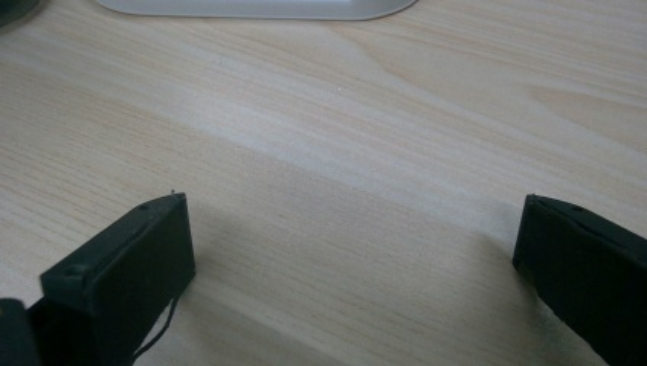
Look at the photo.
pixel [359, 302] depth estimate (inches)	3.7
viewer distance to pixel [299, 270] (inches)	3.8
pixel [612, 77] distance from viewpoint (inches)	5.1
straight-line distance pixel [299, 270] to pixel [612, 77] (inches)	5.6
